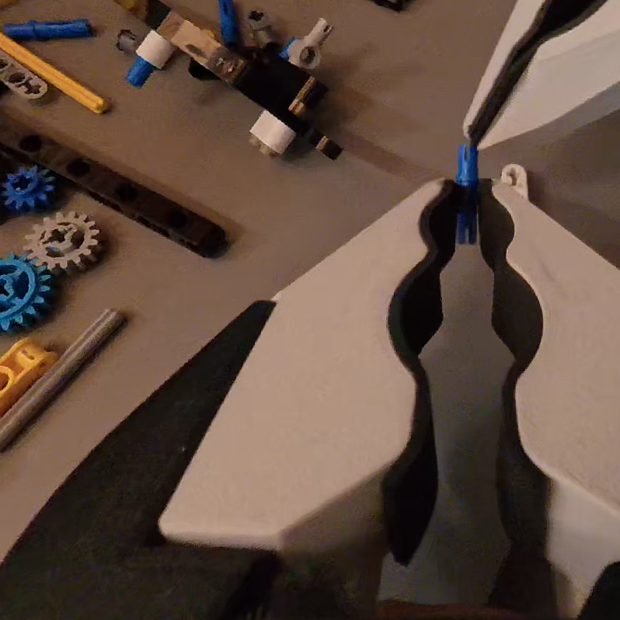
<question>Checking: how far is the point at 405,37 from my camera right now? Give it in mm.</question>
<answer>208 millimetres</answer>
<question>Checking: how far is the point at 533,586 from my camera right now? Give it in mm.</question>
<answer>144 millimetres</answer>
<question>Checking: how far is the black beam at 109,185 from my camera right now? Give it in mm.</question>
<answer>188 millimetres</answer>
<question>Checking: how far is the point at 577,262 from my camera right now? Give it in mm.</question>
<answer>96 millimetres</answer>
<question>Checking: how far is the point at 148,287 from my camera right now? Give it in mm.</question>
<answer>184 millimetres</answer>
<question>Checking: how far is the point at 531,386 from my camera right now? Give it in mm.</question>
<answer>78 millimetres</answer>
